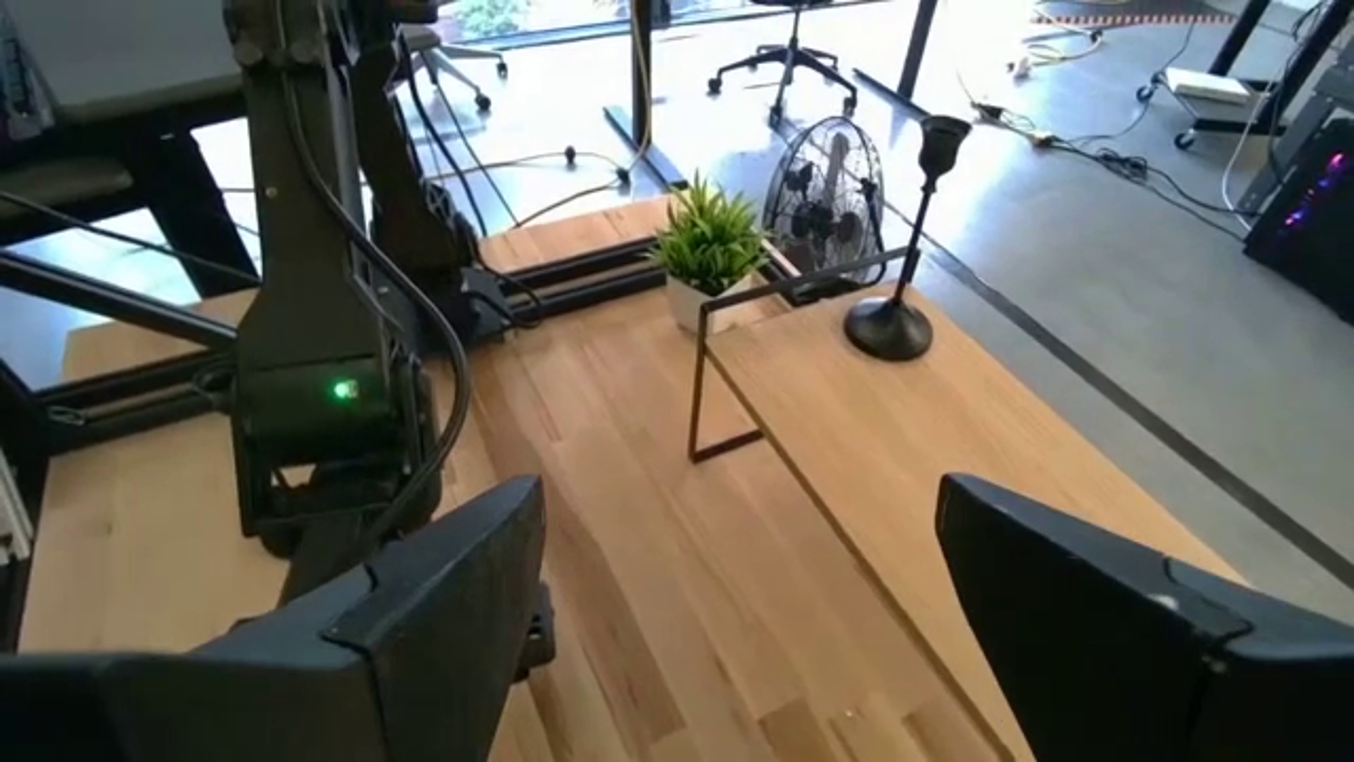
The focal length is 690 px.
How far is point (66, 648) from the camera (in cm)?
48.6
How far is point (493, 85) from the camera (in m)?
3.233
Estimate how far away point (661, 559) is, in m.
0.557
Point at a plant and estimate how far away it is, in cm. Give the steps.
Position in the image: (707, 252)
Edge pixels: (688, 285), (737, 196)
Size in the image = √((737 − 688)² + (285 − 196)²) = 102 px
Physical size ≈ 10.3 cm
Depth = focal length × physical size ÷ size in the image = 690 × 10.3 ÷ 102 = 69.7 cm
